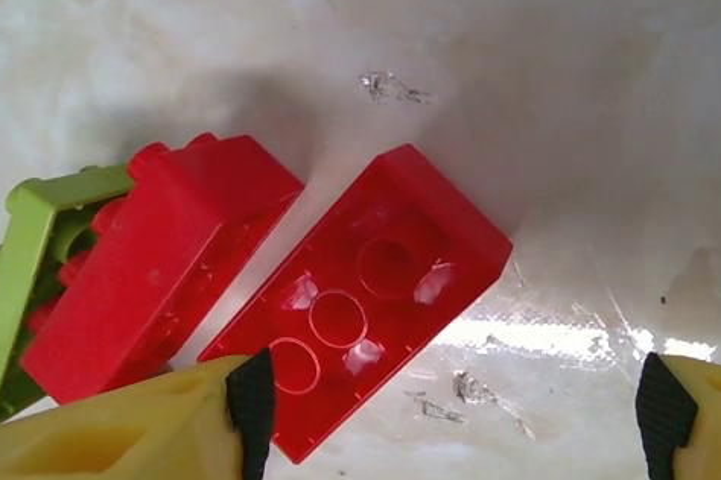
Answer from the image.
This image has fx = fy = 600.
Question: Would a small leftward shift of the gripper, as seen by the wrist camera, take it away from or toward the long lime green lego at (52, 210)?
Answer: toward

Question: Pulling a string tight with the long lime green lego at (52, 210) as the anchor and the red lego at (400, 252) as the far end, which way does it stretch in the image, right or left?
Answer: right

